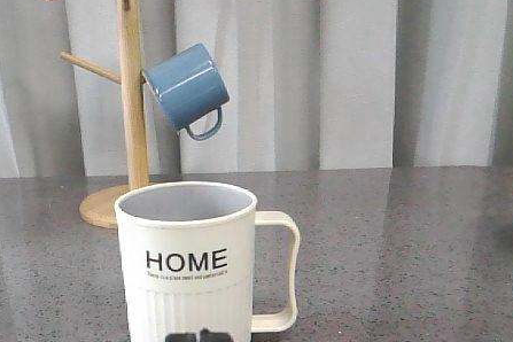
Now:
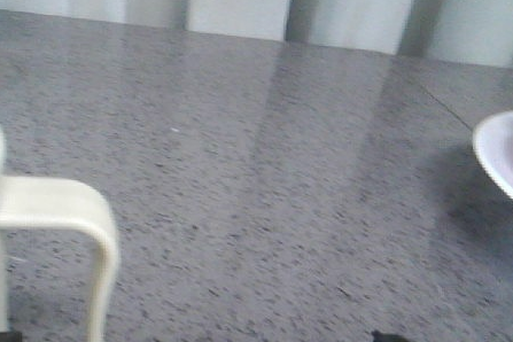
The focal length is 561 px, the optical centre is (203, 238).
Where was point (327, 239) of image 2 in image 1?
[423, 270]
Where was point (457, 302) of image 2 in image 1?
[512, 295]
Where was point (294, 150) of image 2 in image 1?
[401, 228]
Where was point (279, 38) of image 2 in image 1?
[389, 166]
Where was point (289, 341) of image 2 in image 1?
[397, 312]
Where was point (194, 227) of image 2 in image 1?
[335, 268]
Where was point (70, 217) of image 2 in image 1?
[280, 220]
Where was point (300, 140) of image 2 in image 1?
[405, 223]
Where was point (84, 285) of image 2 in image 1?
[275, 293]
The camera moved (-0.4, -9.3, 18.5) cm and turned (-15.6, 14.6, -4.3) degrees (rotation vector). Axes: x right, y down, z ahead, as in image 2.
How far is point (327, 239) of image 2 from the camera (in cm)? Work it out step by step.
Match in image 1: (423, 270)
Lens distortion: small
Corrected for the turn = (423, 270) rotated by (15.6, -14.6, 4.3) degrees = (275, 128)
Disparity in y = 128 - 239 = -111 px
Pixels from centre = 128 - 238 = -110 px
Depth = (focal length * move down - pixels from centre * move ahead) / disparity = (561 * (-9.3) - (-110) * 18.5) / (-111) = (-5217.3 - (-2035)) / (-111) = -3182.3 / (-111) = 28.7 cm
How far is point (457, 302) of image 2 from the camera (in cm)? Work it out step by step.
Match in image 1: (512, 295)
Lens distortion: small
Corrected for the turn = (512, 295) rotated by (15.6, -14.6, 4.3) degrees = (347, 158)
Disparity in y = 158 - 302 = -144 px
Pixels from centre = 158 - 238 = -80 px
Depth = (focal length * move down - pixels from centre * move ahead) / disparity = (561 * (-9.3) - (-80) * 18.5) / (-144) = (-5217.3 - (-1480)) / (-144) = -3737.3 / (-144) = 26.0 cm
